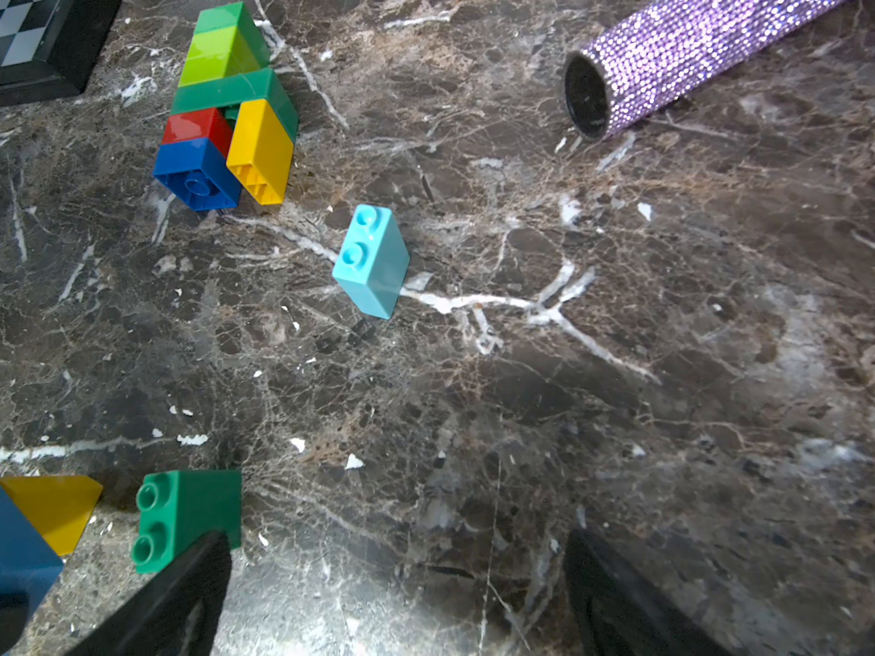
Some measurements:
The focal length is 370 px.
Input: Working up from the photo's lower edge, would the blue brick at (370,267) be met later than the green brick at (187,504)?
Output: yes
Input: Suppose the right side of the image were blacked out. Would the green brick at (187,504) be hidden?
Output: no
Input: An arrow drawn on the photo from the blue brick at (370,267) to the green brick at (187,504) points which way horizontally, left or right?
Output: left
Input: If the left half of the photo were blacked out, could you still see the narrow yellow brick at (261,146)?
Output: no
